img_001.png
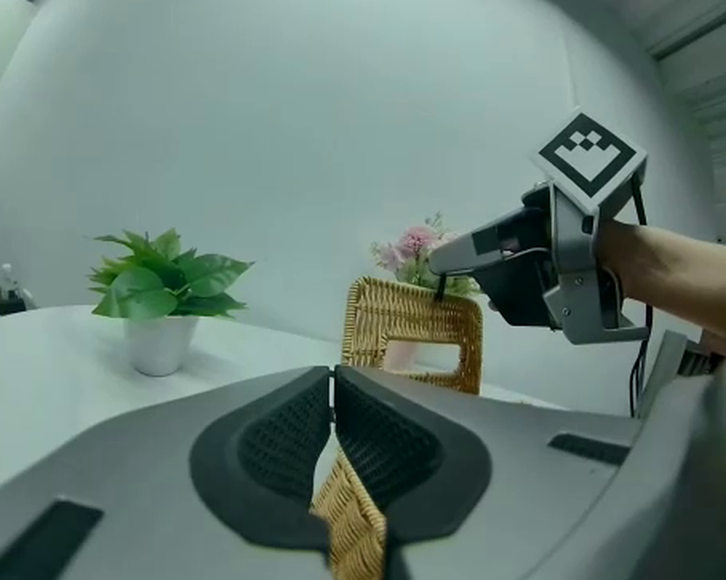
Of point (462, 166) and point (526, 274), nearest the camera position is point (526, 274).
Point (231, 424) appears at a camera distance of 6.1 cm.
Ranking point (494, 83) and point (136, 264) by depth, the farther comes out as point (494, 83).
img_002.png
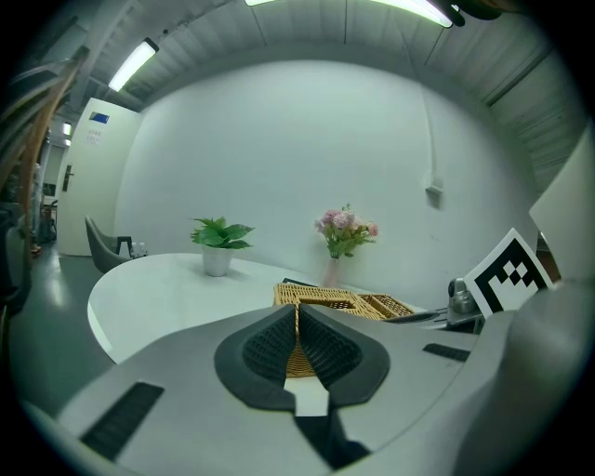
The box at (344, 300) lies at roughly 23.9 cm from the camera.
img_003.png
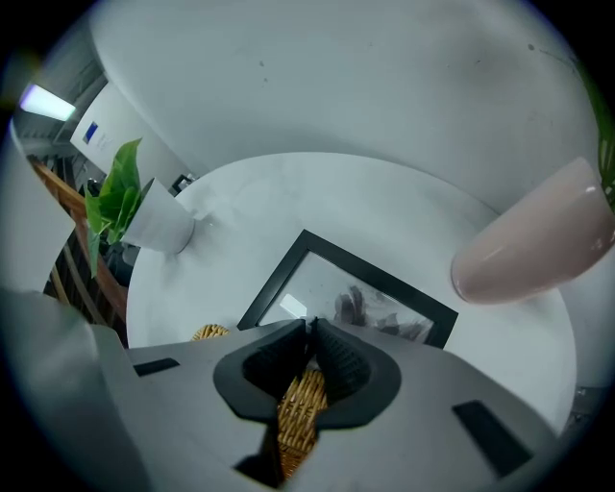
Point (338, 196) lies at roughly 16.9 cm from the camera.
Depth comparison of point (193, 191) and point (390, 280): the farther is point (193, 191).
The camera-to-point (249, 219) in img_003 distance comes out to 19.1 cm.
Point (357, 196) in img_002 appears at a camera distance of 61.6 cm.
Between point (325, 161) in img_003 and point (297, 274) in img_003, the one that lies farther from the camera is point (325, 161) in img_003.
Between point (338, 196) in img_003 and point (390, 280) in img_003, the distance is 11.1 cm.
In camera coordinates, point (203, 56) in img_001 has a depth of 39.0 cm.
